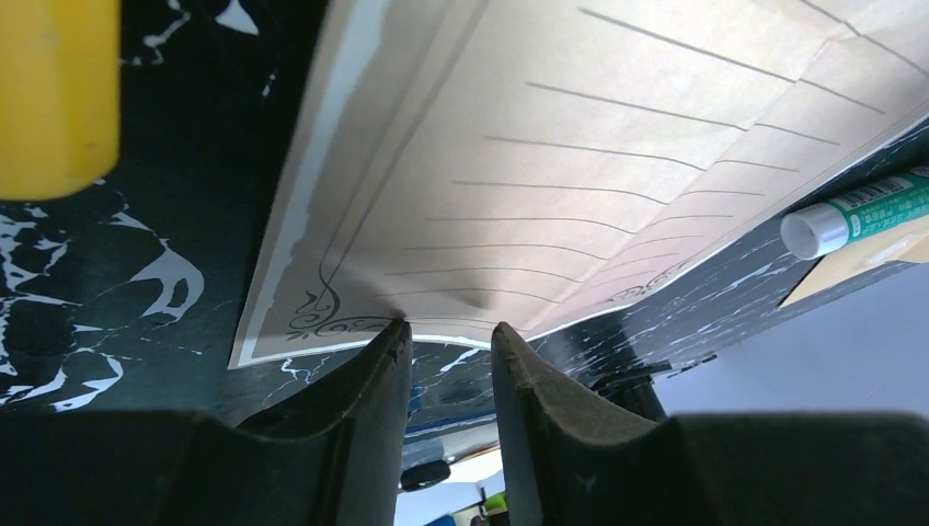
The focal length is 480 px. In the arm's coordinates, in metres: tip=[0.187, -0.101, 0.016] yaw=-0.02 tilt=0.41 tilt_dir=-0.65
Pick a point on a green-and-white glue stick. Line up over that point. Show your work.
Green-and-white glue stick: at (885, 203)
Where the gripper would land: (444, 312)
Error right in the image ≈ 0.168 m
Error up in the image ≈ -0.003 m
Image right, in the arm's axes = (cos(yaw), sin(yaw)) = (cos(-0.02), sin(-0.02)) = (1.000, -0.020)
Image up, in the arm's axes = (-sin(yaw), cos(yaw)) = (0.020, 1.000)
Move = error right × image right + error up × image up = 0.168 × (1.000, -0.020) + (-0.003) × (0.020, 1.000) = (0.168, -0.006) m
Target = tip + move = (0.187, -0.101) + (0.168, -0.006) = (0.355, -0.107) m
Length of the move = √(0.168² + (-0.006)²) = 0.168 m
Already lined up (within 0.02 m)? 0.168 ≥ 0.02, so no
